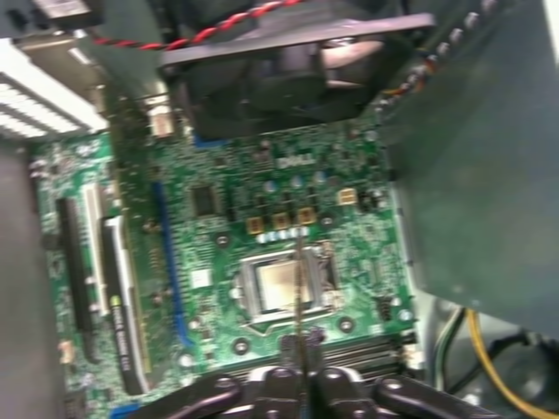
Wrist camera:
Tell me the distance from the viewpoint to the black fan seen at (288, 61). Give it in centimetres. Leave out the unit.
13.4
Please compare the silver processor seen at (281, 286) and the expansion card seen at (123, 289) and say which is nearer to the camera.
expansion card
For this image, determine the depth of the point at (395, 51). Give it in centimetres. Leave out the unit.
13.4
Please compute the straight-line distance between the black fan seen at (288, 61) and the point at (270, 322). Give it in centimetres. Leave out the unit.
17.2
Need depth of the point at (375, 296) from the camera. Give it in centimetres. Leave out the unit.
24.8
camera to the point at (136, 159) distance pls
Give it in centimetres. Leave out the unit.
20.1
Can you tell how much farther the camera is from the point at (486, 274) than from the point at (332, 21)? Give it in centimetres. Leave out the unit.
6.5
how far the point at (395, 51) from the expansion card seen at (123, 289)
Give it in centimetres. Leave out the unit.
16.2
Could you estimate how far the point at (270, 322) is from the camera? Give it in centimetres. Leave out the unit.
24.0
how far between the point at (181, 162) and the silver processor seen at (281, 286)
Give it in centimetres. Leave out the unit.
11.2
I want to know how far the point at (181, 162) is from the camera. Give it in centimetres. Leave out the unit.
24.5
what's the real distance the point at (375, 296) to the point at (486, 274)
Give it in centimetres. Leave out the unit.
8.9
